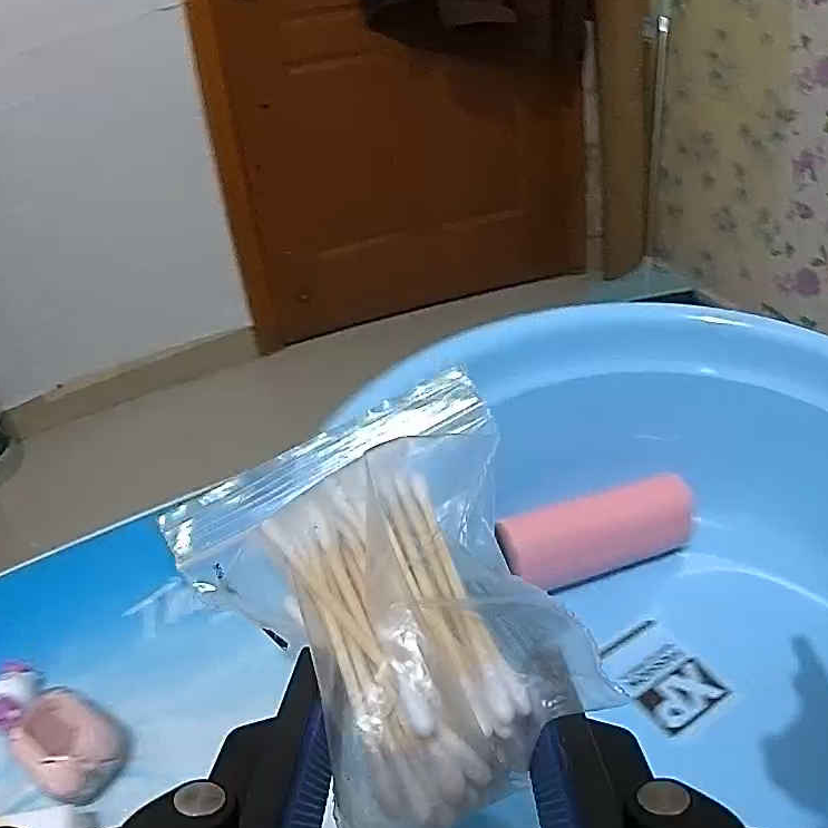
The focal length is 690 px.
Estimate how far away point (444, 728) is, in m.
0.103
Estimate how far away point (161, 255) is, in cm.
137.0
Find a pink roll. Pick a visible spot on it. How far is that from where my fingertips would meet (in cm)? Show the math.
Where the fingertips would meet: at (429, 669), depth: about 13.1 cm
Pink roll: at (578, 538), depth: about 27.1 cm
Forward = object depth - fingertip depth = 27.1 - 13.1 = 14.0 cm
Right of the fingertips: about 6.0 cm
Down from the fingertips: about -1.6 cm
Total distance = sqrt(forward^2 + right^2 + down^2) = sqrt(14.0^2 + 6.0^2 + (-1.6)^2) = 15.3 cm
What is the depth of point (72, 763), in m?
0.215
